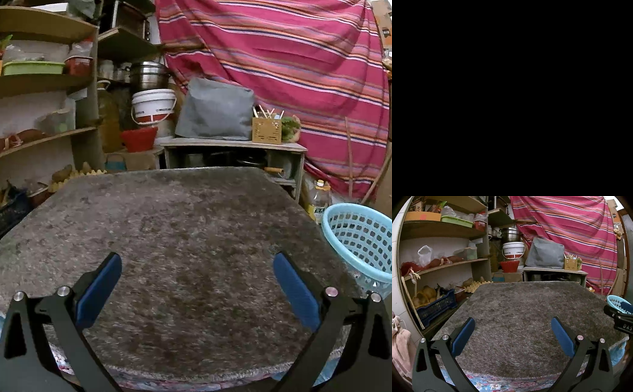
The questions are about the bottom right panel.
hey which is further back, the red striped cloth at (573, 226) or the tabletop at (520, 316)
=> The red striped cloth.
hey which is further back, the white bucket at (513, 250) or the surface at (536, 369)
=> The white bucket at (513, 250).
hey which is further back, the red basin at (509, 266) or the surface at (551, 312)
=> The red basin at (509, 266).
